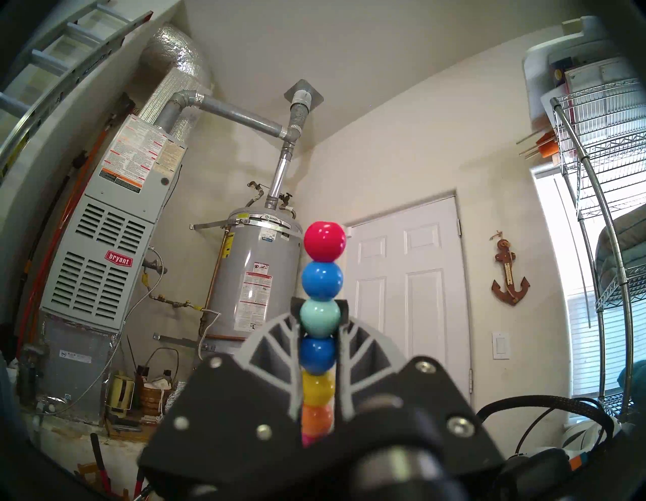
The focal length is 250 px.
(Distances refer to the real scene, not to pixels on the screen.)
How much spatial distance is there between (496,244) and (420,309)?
1.672ft

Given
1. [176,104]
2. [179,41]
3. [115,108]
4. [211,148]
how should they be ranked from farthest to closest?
[211,148] > [115,108] > [179,41] > [176,104]

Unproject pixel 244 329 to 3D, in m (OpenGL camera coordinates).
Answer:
(-0.487, -0.494, -1.483)

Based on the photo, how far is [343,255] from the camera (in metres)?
1.848

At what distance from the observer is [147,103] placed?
1.301 m

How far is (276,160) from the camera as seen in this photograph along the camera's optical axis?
2798 mm

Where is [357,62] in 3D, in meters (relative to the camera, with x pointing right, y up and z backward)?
(0.281, 1.526, -1.827)

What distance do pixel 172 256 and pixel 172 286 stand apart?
23.2 centimetres

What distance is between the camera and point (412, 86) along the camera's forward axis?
1959mm

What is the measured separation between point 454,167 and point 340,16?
4.448 ft

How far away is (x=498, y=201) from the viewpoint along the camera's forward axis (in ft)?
3.903

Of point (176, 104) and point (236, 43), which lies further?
point (236, 43)

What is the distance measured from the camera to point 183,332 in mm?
1701

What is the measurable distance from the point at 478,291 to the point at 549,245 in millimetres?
385

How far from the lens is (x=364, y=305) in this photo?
1571 millimetres

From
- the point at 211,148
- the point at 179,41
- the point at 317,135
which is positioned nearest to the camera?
the point at 179,41

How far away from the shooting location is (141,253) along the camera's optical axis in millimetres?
1020

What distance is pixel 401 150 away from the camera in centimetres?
180.0

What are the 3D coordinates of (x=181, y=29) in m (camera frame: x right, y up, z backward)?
(-1.155, 1.794, -1.577)

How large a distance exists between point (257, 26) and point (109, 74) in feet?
3.720

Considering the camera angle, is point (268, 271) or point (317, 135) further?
point (317, 135)

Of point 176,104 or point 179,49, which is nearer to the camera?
point 176,104

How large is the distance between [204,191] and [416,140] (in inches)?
70.59
